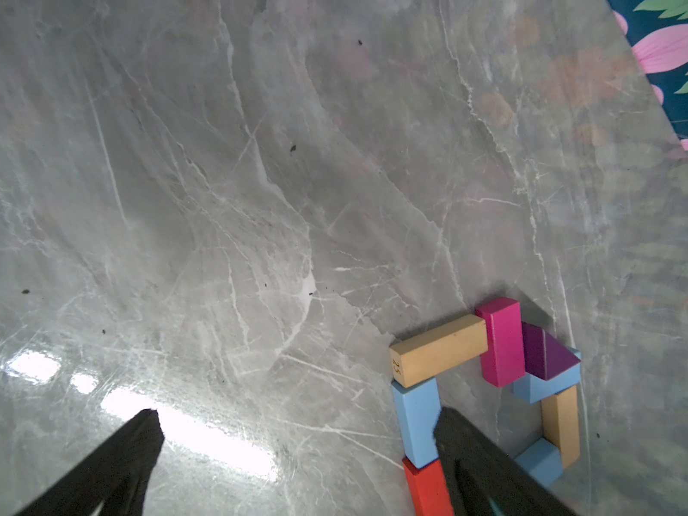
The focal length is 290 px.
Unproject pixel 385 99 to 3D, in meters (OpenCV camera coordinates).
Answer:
(0.025, -0.096, 0.192)

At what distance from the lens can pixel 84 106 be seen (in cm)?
12.4

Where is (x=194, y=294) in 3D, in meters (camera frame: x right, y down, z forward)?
(-0.085, 0.020, 0.154)

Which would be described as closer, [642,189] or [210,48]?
[210,48]

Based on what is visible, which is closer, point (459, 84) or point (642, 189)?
point (459, 84)

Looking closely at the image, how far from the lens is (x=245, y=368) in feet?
0.560

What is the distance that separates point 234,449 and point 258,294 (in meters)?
0.093

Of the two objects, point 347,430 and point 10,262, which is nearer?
point 10,262

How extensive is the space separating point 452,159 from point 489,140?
3.7 cm

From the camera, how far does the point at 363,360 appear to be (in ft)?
0.678

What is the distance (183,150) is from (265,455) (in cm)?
18.2

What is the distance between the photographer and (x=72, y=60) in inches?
4.73

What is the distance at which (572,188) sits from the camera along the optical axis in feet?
0.916

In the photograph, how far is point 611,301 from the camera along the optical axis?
322 millimetres

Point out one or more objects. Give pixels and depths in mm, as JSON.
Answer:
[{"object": "tan block", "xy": [437, 353], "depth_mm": 216}, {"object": "grey marble table", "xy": [217, 179], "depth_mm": 153}, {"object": "magenta block", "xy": [501, 342], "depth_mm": 241}, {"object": "purple triangle", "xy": [547, 357], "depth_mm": 243}, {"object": "light blue block", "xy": [416, 422], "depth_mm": 214}]

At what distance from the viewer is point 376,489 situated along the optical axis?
0.224m

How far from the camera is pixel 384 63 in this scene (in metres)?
0.189

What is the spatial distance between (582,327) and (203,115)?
0.365 metres
